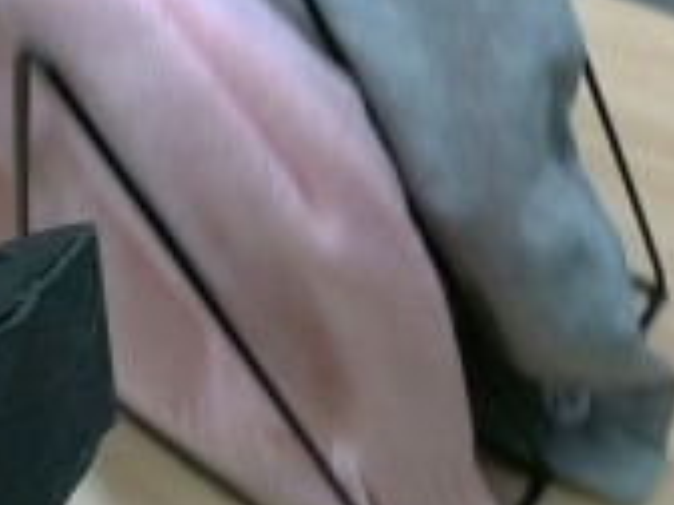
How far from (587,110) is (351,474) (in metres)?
0.231

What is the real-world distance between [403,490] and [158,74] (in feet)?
0.474

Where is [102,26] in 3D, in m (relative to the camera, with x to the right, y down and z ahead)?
(-0.043, -0.042, 0.161)

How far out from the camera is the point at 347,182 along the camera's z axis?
6.80 inches

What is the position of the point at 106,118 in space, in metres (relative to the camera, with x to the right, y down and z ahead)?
(-0.044, -0.026, 0.171)

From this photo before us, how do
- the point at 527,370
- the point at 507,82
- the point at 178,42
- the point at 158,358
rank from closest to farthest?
the point at 178,42, the point at 507,82, the point at 527,370, the point at 158,358

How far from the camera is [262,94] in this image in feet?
0.544

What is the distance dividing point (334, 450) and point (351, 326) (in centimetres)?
6.3

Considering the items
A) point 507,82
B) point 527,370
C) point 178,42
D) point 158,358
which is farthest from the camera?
point 158,358

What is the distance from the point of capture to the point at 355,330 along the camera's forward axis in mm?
203

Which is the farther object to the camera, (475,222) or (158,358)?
(158,358)

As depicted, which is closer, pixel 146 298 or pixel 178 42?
pixel 178 42

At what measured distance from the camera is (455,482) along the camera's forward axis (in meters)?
0.248

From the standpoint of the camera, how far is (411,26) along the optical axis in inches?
8.14

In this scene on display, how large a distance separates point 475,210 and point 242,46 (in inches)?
2.78

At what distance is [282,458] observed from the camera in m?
0.275

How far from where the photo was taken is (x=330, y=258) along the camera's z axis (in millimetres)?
179

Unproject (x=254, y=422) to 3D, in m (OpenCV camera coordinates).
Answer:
(-0.024, 0.051, 0.267)

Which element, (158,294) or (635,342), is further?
(158,294)

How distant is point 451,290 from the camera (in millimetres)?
234

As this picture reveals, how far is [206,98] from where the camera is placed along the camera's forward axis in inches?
6.45

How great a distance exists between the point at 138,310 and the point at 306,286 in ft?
0.256

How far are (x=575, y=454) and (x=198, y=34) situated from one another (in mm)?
195
